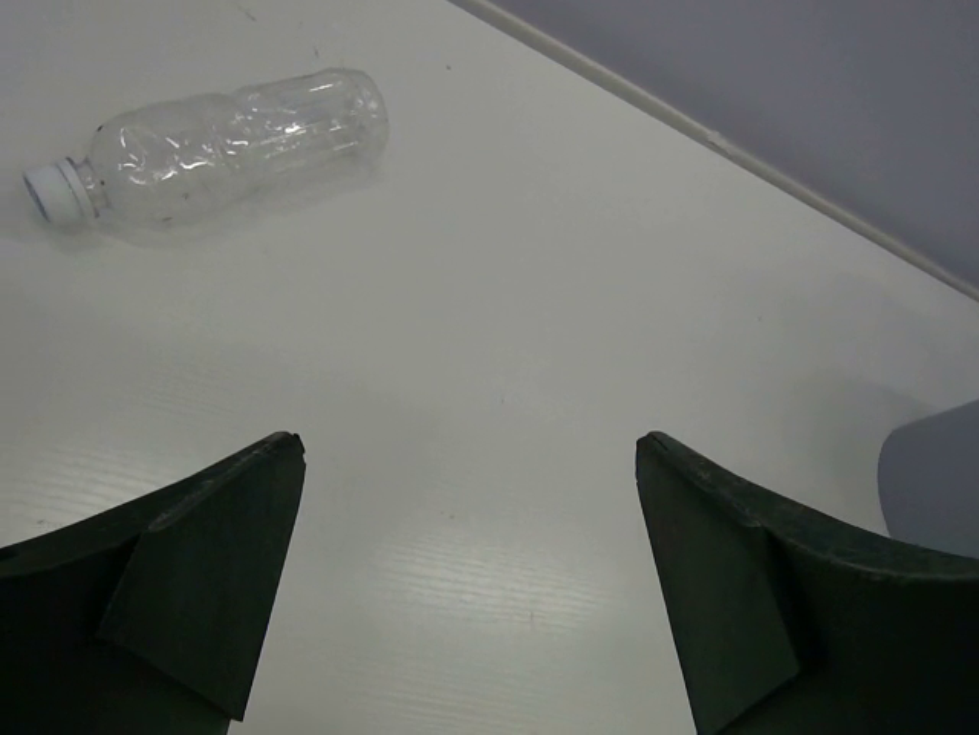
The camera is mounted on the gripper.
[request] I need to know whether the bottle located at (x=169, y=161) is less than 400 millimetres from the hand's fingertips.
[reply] yes
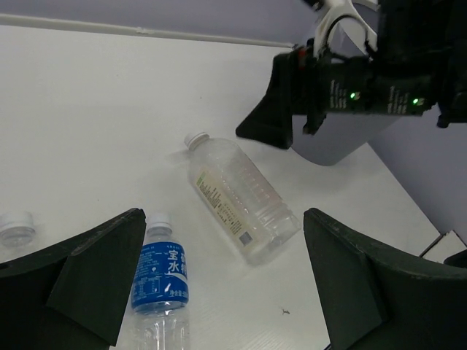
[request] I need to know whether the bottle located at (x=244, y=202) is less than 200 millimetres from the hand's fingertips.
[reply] no
